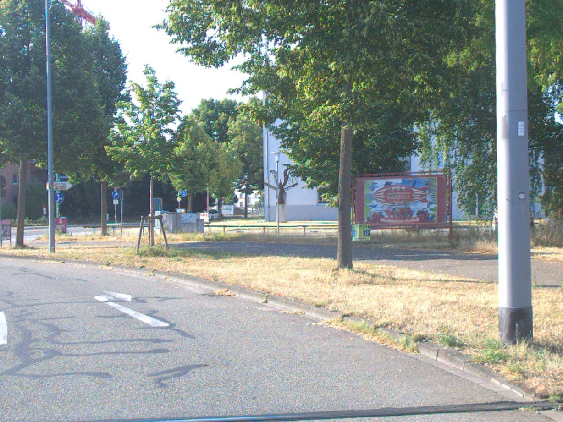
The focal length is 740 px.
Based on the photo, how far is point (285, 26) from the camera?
43.6ft

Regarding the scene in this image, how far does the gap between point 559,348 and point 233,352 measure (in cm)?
347

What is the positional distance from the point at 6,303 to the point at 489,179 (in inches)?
854

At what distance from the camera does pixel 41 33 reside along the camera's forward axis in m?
27.9

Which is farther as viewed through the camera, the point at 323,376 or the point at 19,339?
the point at 19,339

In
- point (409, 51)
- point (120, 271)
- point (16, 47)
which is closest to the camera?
point (409, 51)

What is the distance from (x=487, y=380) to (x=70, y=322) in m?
6.00

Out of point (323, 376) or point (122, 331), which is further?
point (122, 331)

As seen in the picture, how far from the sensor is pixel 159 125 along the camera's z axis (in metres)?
22.8

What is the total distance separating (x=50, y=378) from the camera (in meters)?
6.93

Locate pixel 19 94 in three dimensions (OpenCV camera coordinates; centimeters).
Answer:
(-992, -419, 2782)

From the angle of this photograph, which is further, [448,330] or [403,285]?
[403,285]

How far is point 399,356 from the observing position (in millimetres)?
7869

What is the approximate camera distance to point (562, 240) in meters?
21.5

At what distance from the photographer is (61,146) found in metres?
28.9

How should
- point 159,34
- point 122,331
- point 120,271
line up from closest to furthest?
point 122,331 → point 159,34 → point 120,271

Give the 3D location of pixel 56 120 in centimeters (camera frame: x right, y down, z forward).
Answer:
(-874, -336, 2857)

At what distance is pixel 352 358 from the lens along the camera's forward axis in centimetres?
773

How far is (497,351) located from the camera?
747 centimetres

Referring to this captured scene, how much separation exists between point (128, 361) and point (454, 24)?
8.27 metres

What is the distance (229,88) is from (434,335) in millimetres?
10313

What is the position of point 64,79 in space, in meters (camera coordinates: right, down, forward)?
(-9.16, -5.27, 31.04)

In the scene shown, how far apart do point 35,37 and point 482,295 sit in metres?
21.5
